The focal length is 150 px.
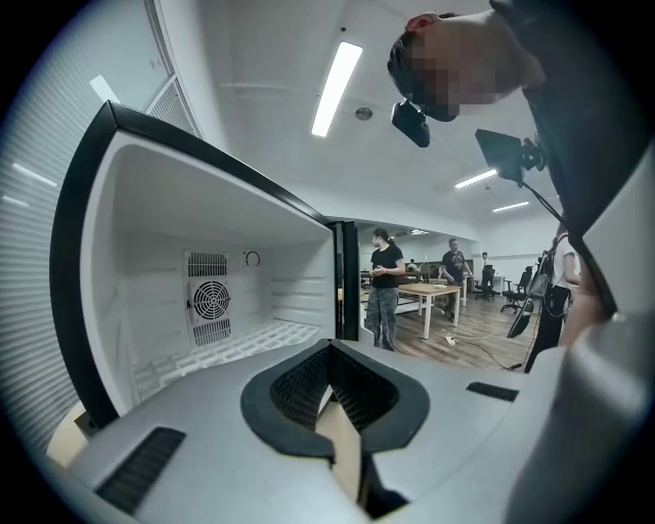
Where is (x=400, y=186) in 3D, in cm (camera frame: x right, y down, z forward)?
(174.0, -187.3, 330.1)

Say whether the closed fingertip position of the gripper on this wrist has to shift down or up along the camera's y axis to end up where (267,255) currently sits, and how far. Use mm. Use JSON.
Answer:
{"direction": "up", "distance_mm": 80}

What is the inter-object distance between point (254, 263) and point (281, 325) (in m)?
0.181

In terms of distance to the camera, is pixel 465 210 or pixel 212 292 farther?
pixel 465 210

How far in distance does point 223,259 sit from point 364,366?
0.358m

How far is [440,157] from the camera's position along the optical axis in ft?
8.557

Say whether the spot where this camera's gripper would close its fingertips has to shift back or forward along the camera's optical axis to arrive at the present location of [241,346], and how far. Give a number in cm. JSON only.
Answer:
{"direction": "forward", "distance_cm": 14.8}

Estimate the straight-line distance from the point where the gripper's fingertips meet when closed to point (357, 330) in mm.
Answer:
284

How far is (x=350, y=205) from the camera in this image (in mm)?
2976

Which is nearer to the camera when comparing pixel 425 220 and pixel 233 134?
pixel 233 134

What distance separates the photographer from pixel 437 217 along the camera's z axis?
3.717m

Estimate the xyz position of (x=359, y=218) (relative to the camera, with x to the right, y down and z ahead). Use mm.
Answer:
(639, -934, 3032)

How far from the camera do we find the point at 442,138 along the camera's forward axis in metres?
2.118

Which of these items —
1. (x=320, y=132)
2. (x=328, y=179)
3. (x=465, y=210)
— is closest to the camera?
(x=320, y=132)

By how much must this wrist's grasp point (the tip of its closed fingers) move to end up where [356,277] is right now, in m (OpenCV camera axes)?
(0.060, -0.021, 0.257)

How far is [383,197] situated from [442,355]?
313.7cm

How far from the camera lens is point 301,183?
8.812ft

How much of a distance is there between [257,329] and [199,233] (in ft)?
0.865

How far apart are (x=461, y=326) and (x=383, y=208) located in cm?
284.7

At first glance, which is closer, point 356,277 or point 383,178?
point 356,277

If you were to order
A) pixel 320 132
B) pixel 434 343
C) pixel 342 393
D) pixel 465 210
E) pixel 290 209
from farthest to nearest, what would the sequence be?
1. pixel 465 210
2. pixel 434 343
3. pixel 320 132
4. pixel 290 209
5. pixel 342 393

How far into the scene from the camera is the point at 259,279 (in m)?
0.410

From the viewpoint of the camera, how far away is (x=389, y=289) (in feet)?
5.438

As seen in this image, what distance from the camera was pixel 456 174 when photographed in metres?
3.033

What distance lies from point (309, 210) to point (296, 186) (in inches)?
110.51

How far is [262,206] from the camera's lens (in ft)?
0.606

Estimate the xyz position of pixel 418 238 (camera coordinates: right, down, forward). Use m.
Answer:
(2.850, -0.814, 4.487)
